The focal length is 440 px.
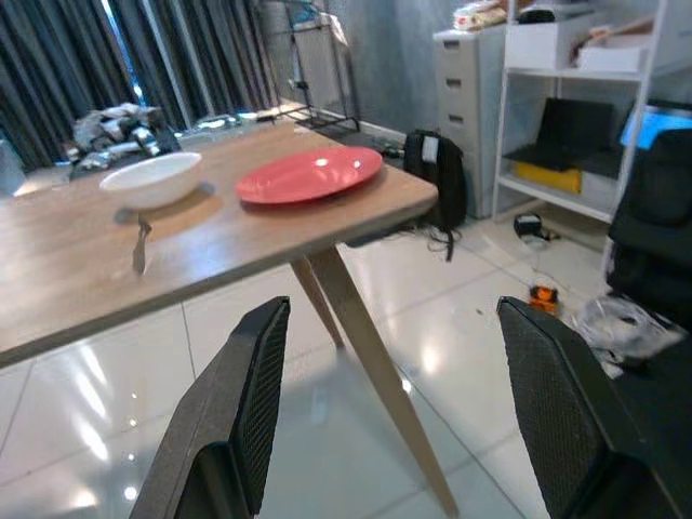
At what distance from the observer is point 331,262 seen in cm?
57.7

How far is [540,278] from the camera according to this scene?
1396mm

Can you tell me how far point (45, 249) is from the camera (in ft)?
1.858

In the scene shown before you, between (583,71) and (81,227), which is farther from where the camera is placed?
(583,71)

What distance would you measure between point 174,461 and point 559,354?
2.60 inches

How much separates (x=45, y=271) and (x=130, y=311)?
7.13 inches

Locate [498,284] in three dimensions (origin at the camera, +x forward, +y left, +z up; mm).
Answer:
(1403, -485, -100)

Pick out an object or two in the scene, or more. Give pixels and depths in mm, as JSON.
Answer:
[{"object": "plate", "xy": [310, 174], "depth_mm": 604}]

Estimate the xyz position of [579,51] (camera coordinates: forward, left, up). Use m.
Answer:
(1.343, -0.712, 0.622)

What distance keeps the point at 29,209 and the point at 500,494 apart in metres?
1.000

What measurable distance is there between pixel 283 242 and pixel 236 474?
39.3cm

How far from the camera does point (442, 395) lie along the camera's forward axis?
1.059 metres

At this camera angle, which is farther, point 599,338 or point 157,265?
point 599,338

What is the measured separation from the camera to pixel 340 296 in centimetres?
59.8

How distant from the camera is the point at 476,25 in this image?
4.969ft

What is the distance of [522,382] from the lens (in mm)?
96

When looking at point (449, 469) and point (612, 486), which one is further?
point (449, 469)

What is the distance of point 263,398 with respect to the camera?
7.8 cm
